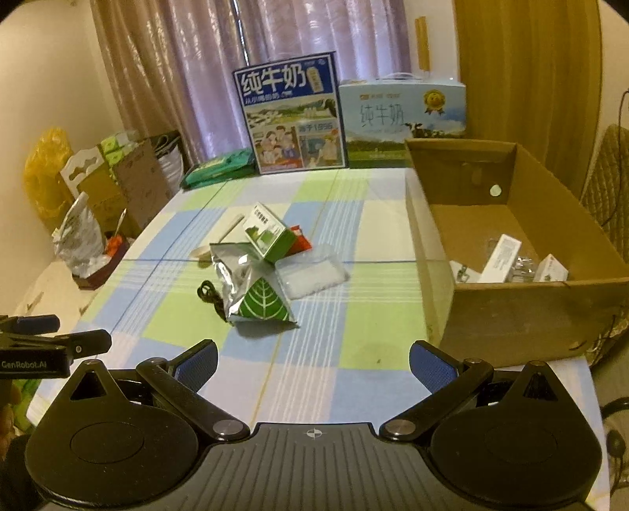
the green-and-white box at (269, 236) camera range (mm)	438
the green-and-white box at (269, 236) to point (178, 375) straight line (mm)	361
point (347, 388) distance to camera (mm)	288
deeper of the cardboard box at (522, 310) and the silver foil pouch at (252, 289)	silver foil pouch
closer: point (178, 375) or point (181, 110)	point (178, 375)
